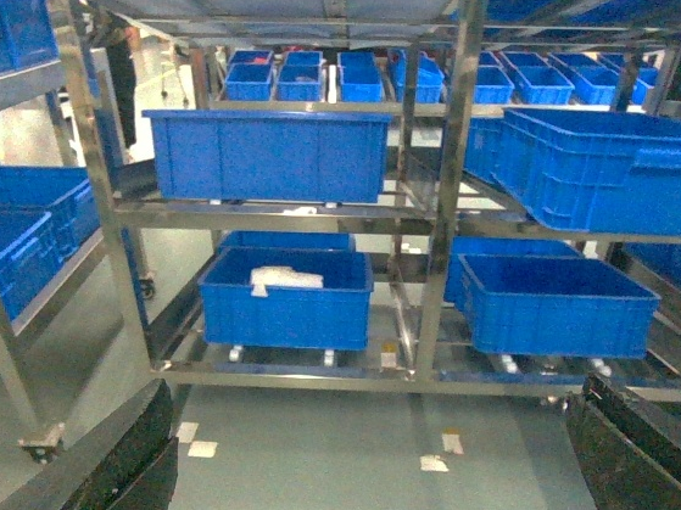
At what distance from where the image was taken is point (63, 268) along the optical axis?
1.322 meters

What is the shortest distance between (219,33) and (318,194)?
54.1 cm

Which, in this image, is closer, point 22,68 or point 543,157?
point 543,157

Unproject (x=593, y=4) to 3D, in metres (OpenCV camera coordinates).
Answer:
(0.428, -0.425, 0.852)

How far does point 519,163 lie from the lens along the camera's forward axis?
101.6cm

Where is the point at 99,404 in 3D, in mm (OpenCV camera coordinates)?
(-702, 438, 1405)

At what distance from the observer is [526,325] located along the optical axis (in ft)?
3.942

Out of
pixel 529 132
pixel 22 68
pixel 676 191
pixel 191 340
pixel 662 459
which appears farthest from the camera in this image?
pixel 191 340

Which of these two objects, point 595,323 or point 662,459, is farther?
point 595,323

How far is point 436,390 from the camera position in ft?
3.779

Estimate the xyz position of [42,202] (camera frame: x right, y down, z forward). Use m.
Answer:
(-0.967, -0.170, 1.586)

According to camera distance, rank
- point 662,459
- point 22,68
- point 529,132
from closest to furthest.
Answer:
point 662,459 < point 529,132 < point 22,68

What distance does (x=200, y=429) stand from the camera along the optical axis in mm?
1333

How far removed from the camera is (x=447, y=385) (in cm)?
114.5

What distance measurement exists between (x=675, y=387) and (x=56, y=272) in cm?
156.7

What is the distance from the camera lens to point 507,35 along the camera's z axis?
117.6 centimetres

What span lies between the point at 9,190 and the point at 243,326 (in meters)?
0.965

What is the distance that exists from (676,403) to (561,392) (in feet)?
1.194

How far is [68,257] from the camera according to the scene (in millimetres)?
1375

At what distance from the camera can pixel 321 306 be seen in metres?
1.191

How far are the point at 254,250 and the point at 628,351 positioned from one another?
1024 millimetres

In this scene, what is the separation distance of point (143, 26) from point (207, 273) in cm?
59.2

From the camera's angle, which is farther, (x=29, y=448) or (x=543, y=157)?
(x=29, y=448)
